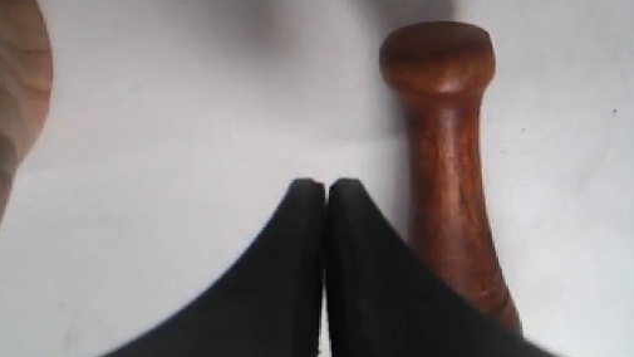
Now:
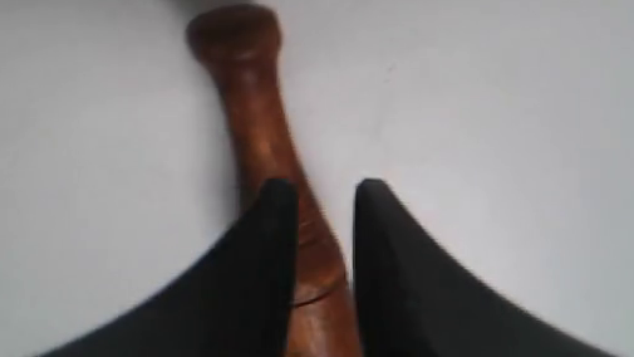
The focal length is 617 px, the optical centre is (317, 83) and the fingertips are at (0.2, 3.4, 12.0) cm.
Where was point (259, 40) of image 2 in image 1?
[464, 71]
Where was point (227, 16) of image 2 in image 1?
[429, 36]
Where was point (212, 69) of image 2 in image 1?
[404, 99]
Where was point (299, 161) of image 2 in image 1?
[487, 216]
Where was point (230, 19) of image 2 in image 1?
[432, 40]
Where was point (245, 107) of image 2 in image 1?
[436, 150]
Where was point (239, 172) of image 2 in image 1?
[413, 222]
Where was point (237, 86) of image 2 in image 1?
[431, 123]
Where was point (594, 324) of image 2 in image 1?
out of view
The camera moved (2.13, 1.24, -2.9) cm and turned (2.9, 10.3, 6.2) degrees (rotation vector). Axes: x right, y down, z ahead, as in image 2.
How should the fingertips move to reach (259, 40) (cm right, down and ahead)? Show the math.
Match in image 1: (464, 71)
Lens distortion: small
Corrected for the turn = (464, 71) rotated by (-2.9, -10.3, -6.2) degrees = (350, 93)
Disparity in x = 350 - 259 = 91 px
Pixels from centre = 350 - 317 = 33 px
Depth = (focal length * move right - pixels from centre * move ahead) / disparity = (617 * 2.13 - 33 * (-2.9)) / 91 = (1314.21 - (-95.7)) / 91 = 1409.91 / 91 = 15.5 cm
Right of the camera = (x - centre x) * depth / focal length = (259 - 317) * 15.5 / 617 = -1.5 cm
Down from the camera = (y - centre y) * depth / focal length = (40 - 83) * 15.5 / 617 = -1.1 cm
From the fingertips = (right, down, depth) - fingertips = (-1.5, -1.1, 15.5) - (0.2, 3.4, 12.0) = (-1.7, -4.5, 3.5) cm
Between the fingers? no
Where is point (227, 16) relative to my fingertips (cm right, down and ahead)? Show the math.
Match in image 1: (429, 36)
Lens distortion: small
Corrected for the turn = (429, 36) rotated by (-2.9, -10.3, -6.2) degrees = (313, 62)
Disparity in x = 313 - 227 = 86 px
Pixels from centre = 313 - 317 = -4 px
Depth = (focal length * move right - pixels from centre * move ahead) / disparity = (617 * 2.13 - (-4) * (-2.9)) / 86 = (1314.21 - 11.6) / 86 = 1302.61 / 86 = 15.1 cm
Right of the camera = (x - centre x) * depth / focal length = (227 - 317) * 15.1 / 617 = -2.2 cm
Down from the camera = (y - centre y) * depth / focal length = (16 - 83) * 15.1 / 617 = -1.6 cm
From the fingertips = (right, down, depth) - fingertips = (-2.2, -1.6, 15.1) - (0.2, 3.4, 12.0) = (-2.4, -5.0, 3.1) cm
Between the fingers? no
